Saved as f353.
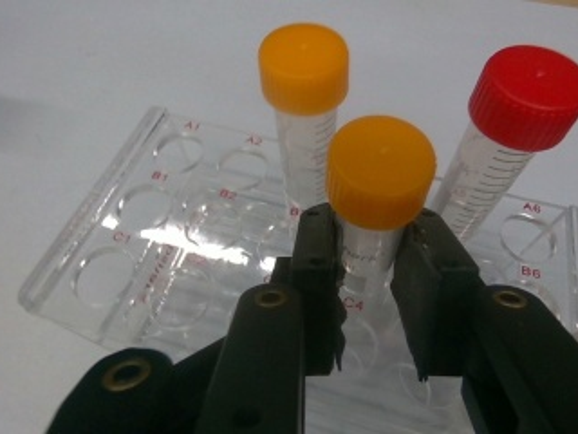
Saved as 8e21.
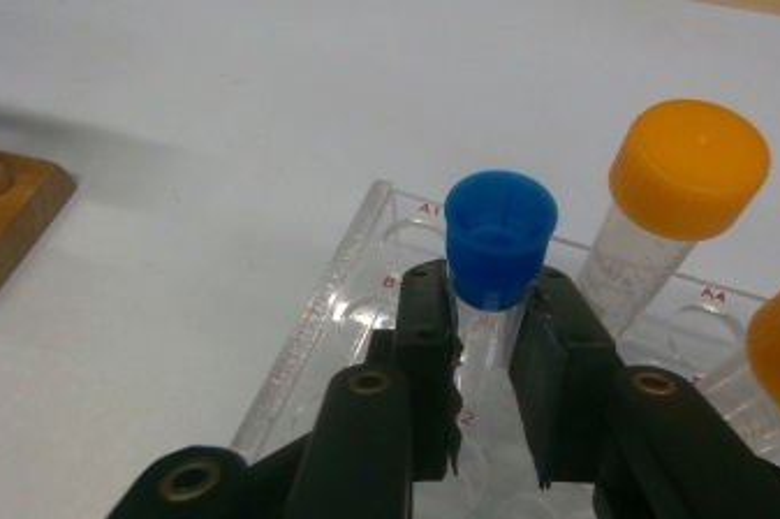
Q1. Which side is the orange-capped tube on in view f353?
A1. right

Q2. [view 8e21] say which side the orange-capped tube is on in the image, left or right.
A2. right

